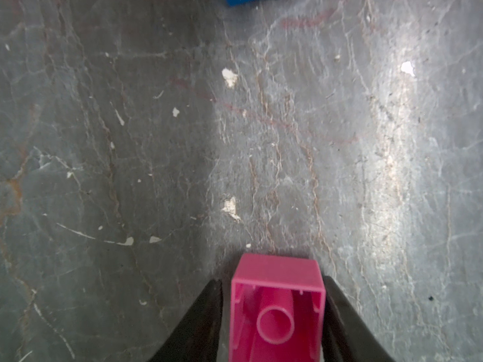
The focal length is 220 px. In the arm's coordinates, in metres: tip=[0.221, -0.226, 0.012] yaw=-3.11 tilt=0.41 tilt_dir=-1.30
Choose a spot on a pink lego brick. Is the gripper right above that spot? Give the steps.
Pink lego brick: at (277, 293)
Spot straight below the gripper: (269, 293)
Error right in the picture ≈ 0.005 m
Error up in the picture ≈ 0.011 m
Picture right, in the arm's axes = (cos(yaw), sin(yaw)) = (cos(-3.11), sin(-3.11)) = (-1.000, -0.032)
Picture up, in the arm's axes = (-sin(yaw), cos(yaw)) = (0.032, -1.000)
Move = error right × picture right + error up × picture up = 0.005 × (-1.000, -0.032) + 0.011 × (0.032, -1.000) = (-0.005, -0.011) m
Goal = tip + move = (0.221, -0.226) + (-0.005, -0.011) = (0.216, -0.237) m
Length of the move = √((-0.005)² + (-0.011)²) = 0.012 m
Lined up (within 0.02 m)? 0.012 < 0.02, so yes
